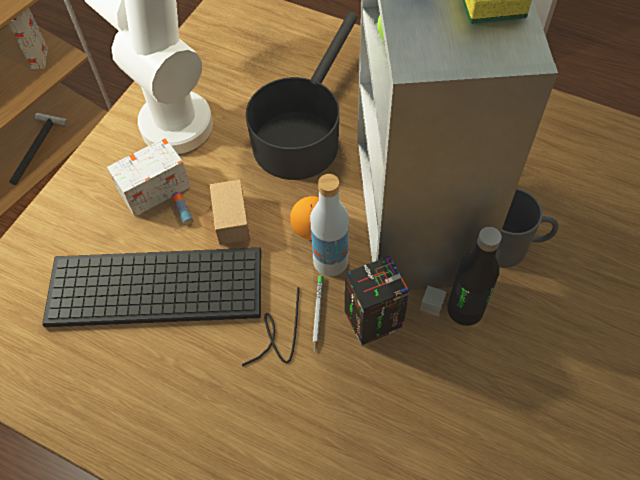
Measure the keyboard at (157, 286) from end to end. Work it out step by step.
Actual size ≈ 35.7 cm
Edges: (48, 291), (260, 282)
Apparent size = √((260 - 48)² + (291 - 282)²) = 212 px
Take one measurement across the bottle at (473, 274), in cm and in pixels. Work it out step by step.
Actual size ≈ 5.8 cm
Edges: (458, 268), (495, 283)
Apparent size = √((495 - 458)² + (283 - 268)²) = 40 px
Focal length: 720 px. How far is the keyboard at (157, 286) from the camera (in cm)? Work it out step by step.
Distance from the camera = focal length × actual size / apparent size = 720 × 35.7 / 212 = 121.2 cm
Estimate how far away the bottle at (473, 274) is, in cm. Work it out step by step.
Distance from the camera = focal length × actual size / apparent size = 720 × 5.8 / 40 = 104.4 cm
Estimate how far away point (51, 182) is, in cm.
133.9
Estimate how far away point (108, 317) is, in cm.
117.6
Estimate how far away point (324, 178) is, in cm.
104.3
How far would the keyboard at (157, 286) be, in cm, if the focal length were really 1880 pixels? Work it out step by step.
Distance from the camera = focal length × actual size / apparent size = 1880 × 35.7 / 212 = 316.6 cm
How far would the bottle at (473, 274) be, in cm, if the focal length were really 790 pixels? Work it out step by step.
Distance from the camera = focal length × actual size / apparent size = 790 × 5.8 / 40 = 114.5 cm
